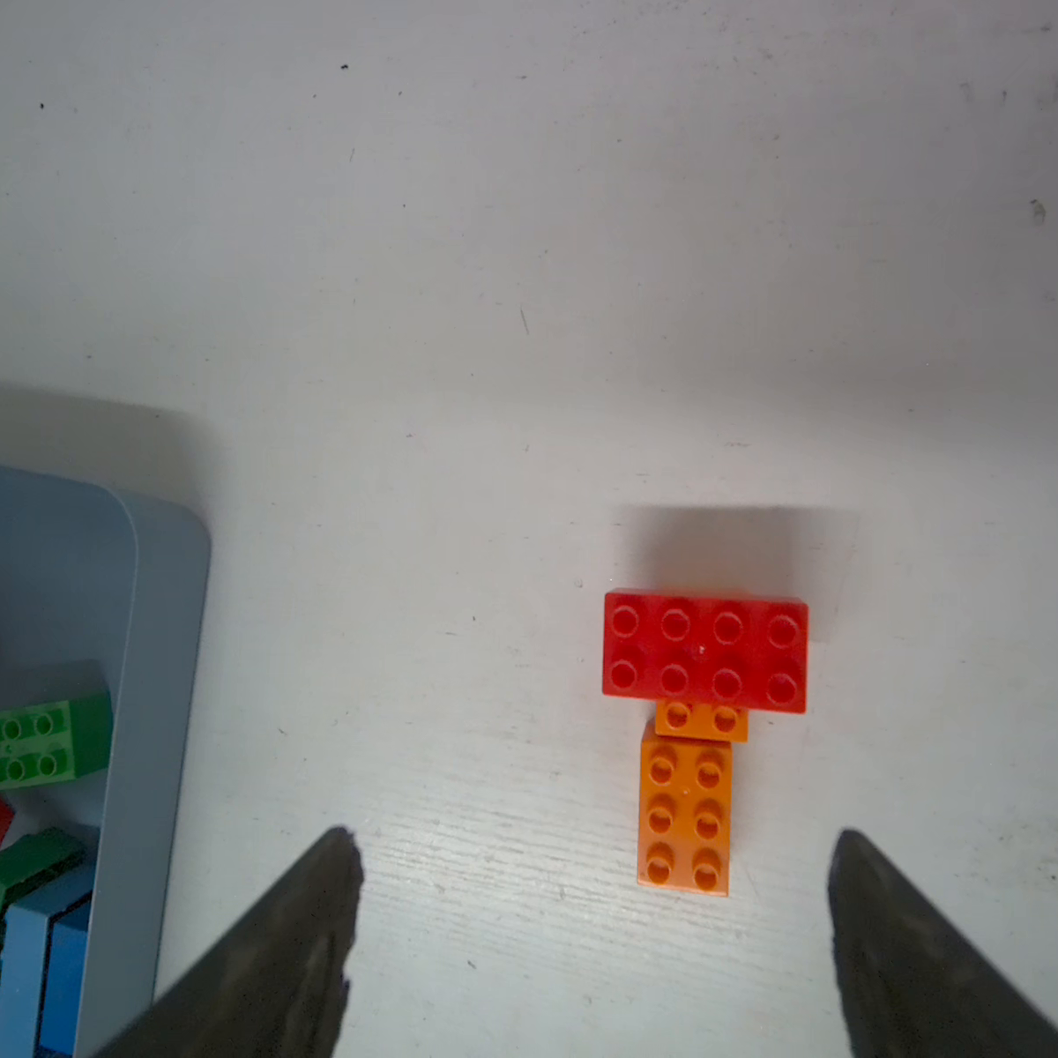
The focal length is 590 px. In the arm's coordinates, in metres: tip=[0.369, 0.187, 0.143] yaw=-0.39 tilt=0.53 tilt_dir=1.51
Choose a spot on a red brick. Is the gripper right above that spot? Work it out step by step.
Red brick: at (703, 651)
Going straight down, the gripper lands at: (639, 705)
Gap right in the image ≈ 0.020 m
Gap up in the image ≈ 0.018 m
Image right, in the arm's axes = (cos(yaw), sin(yaw)) = (cos(-0.39), sin(-0.39)) = (0.925, -0.380)
Image up, in the arm's axes = (-sin(yaw), cos(yaw)) = (0.380, 0.925)
Move = gap right · image right + gap up · image up = 0.020 · (0.925, -0.380) + 0.018 · (0.380, 0.925) = (0.025, 0.009) m
Goal = tip + move = (0.369, 0.187) + (0.025, 0.009) = (0.394, 0.196) m
Length of the move = √(0.025² + 0.009²) = 0.027 m
Lined up (within 0.02 m)? 0.027 ≥ 0.02, so no
